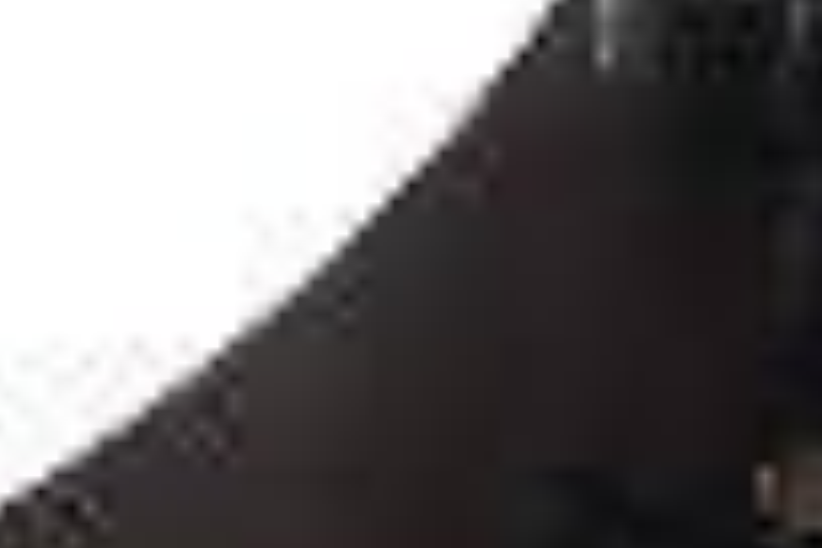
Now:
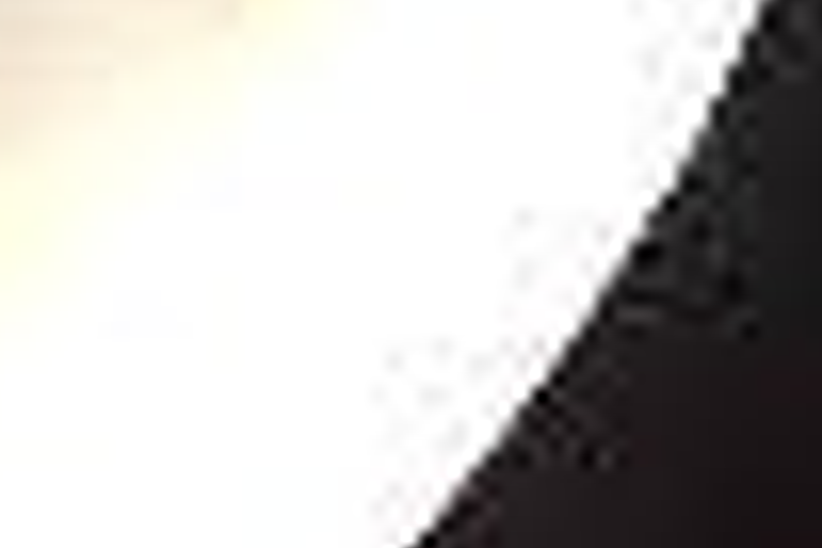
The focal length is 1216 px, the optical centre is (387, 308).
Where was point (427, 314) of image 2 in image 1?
[333, 133]
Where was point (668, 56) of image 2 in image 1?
out of view
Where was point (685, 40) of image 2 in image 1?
out of view
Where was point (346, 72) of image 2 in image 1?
out of view
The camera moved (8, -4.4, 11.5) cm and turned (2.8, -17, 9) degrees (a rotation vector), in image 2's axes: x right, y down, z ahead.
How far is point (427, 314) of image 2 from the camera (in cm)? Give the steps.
In image 1: (333, 133)
Lens distortion: small
Without the rotation = (333, 133) rotated by (-2.8, 17, -9) degrees = (675, 171)
Parallax in x = 675 - 427 = 248 px
Pixels from centre = 675 - 387 = 288 px
Depth = (focal length · move right - pixels from centre · move ahead) / parallax = (1216 · 8 - 288 · 11.5) / 248 = (9728 - 3312) / 248 = 6416 / 248 = 25.9 cm
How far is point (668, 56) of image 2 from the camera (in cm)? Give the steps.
In image 1: out of view, so can't triangulate
Depth ≈ 27.9 cm
